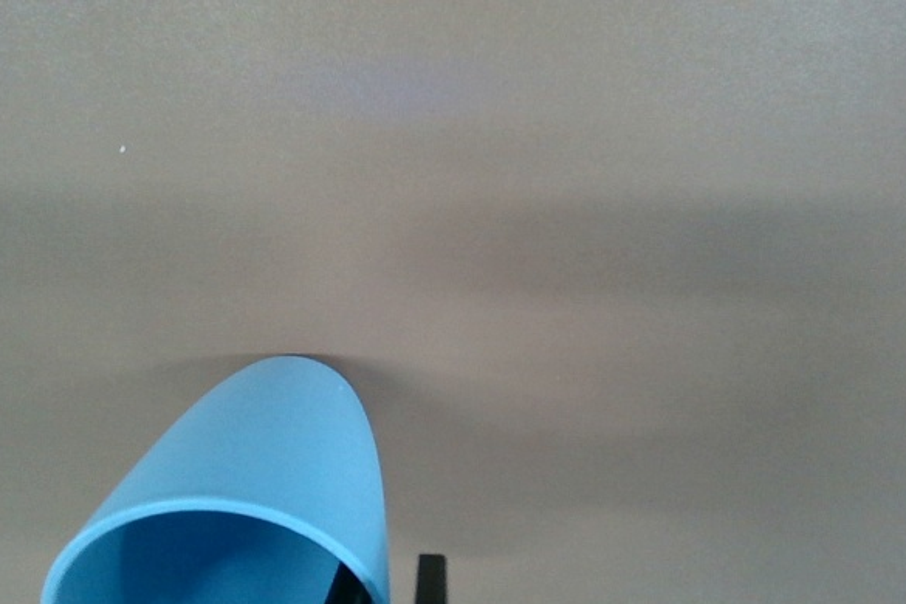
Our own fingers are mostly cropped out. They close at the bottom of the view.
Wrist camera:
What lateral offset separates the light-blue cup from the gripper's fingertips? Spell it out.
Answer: six centimetres to the left
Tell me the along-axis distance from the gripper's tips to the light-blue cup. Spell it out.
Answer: four centimetres
